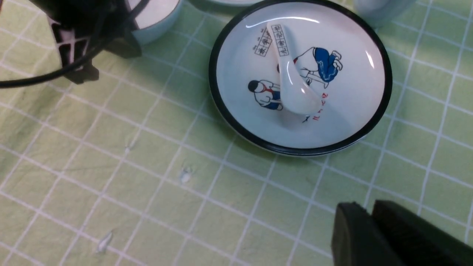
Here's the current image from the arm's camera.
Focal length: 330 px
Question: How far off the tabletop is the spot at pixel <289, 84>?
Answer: 16 mm

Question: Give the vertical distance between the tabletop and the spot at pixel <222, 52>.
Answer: 16 mm

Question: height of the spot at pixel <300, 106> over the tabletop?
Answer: 24 mm

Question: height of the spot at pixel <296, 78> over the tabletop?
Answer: 15 mm

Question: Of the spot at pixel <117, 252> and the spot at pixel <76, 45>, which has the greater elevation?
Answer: the spot at pixel <76, 45>

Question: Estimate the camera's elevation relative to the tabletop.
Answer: 329 mm

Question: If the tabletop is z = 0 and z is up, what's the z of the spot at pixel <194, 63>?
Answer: 0 mm

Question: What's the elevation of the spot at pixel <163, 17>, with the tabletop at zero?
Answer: 24 mm

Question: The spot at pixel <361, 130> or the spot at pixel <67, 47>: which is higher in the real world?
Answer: the spot at pixel <67, 47>

